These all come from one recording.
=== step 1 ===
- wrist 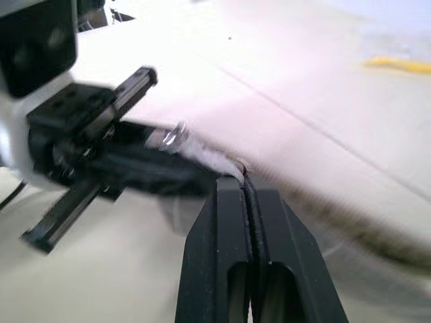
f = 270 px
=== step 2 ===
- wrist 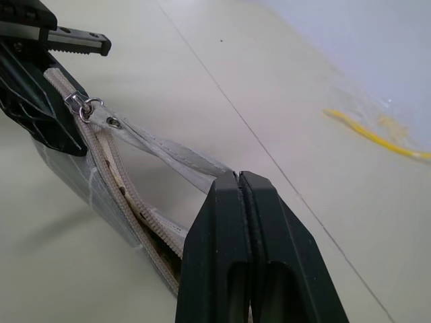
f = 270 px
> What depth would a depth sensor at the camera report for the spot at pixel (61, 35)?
roughly 15.1 centimetres
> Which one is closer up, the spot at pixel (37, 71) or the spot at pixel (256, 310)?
the spot at pixel (256, 310)
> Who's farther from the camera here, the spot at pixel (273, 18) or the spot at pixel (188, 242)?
the spot at pixel (273, 18)
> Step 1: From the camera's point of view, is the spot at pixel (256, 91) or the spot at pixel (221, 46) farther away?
the spot at pixel (221, 46)
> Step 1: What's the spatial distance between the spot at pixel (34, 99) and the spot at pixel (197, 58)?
roughly 35.9 centimetres
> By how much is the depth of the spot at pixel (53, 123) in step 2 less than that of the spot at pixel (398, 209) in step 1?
11.8 centimetres
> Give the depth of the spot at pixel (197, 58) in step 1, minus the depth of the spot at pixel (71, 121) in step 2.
32.9 centimetres
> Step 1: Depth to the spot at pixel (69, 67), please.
roughly 13.3 centimetres
